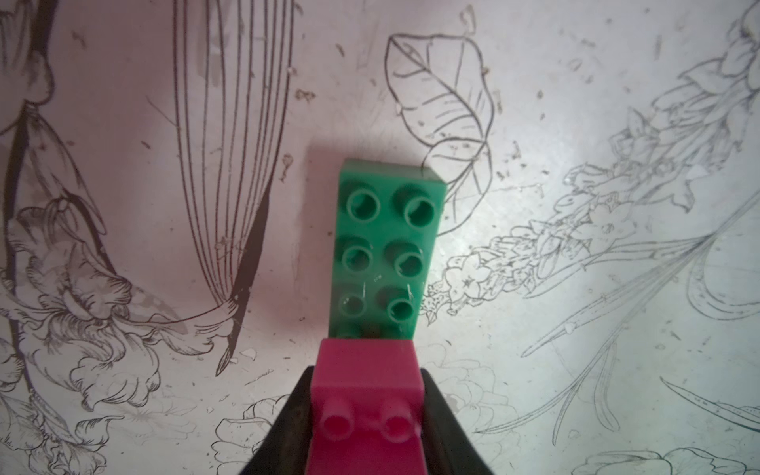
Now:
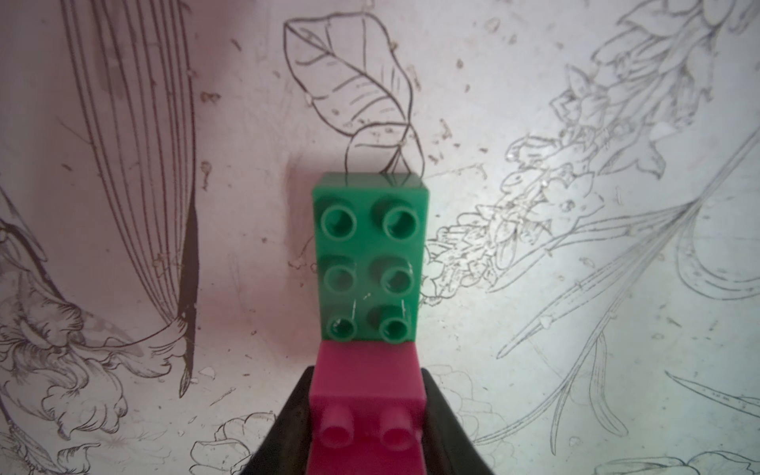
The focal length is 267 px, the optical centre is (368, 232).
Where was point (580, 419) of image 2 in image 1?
[582, 415]
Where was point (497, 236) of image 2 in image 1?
[543, 249]
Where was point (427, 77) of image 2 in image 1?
[509, 102]
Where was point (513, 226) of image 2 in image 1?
[558, 241]
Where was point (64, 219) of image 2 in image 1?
[132, 194]
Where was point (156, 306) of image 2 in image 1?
[210, 287]
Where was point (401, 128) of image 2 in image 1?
[478, 145]
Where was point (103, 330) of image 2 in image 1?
[150, 306]
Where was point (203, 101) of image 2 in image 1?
[297, 98]
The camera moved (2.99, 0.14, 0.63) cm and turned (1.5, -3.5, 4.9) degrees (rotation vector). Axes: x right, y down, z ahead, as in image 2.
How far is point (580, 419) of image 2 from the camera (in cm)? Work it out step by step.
Match in image 1: (582, 415)
Lens distortion: small, but non-square pixels can throw off triangulation
Depth ≈ 12.7 cm
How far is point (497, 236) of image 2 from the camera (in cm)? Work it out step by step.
Match in image 1: (543, 249)
Lens distortion: small
Corrected for the turn = (543, 249) rotated by (-1.5, 3.5, -4.9) degrees = (569, 241)
Parallax in x = 569 - 497 = 72 px
Pixels from centre = 569 - 368 = 201 px
Depth = (focal length · move right - pixels from centre · move ahead) / parallax = (267 · 2.99 - 201 · 0.63) / 72 = (798.33 - 126.63) / 72 = 671.7 / 72 = 9.3 cm
